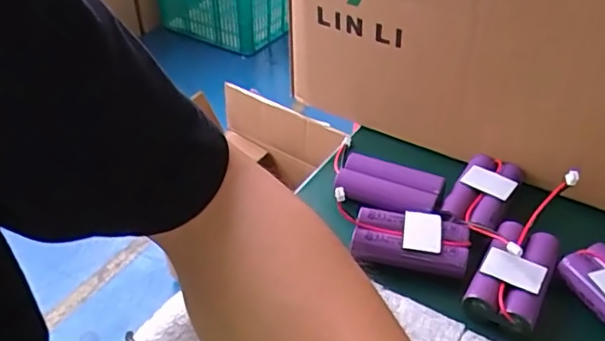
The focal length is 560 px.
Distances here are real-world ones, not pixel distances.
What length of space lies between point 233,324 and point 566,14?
23.7 centimetres

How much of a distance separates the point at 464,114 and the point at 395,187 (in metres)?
0.07

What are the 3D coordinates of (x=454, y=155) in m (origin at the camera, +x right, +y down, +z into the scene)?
(0.110, -0.011, 0.405)

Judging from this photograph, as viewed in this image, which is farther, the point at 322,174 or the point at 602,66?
the point at 322,174

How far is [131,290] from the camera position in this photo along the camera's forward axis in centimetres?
122.5

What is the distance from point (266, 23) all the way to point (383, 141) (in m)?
1.59

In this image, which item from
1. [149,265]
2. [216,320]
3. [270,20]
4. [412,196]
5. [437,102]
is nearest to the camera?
[216,320]

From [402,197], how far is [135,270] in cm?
102.8

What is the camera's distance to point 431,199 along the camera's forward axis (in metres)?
0.35

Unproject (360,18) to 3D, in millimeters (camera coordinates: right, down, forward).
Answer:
(39, -102, 376)

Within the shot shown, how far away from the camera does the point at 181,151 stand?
9.67 inches

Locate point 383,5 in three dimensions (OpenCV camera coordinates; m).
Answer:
(0.052, -0.106, 0.359)

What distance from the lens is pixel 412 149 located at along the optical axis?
41.8cm

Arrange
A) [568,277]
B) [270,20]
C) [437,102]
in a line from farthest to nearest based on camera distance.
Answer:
[270,20]
[437,102]
[568,277]

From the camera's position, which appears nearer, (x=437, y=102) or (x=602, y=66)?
(x=602, y=66)

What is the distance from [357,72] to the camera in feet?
1.34

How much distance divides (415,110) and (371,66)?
45 millimetres

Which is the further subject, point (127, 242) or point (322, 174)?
point (127, 242)

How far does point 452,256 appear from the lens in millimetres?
316

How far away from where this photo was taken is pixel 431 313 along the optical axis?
29.2 cm

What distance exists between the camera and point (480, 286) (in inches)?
11.72

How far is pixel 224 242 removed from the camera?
249 mm

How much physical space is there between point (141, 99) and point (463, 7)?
0.636 feet
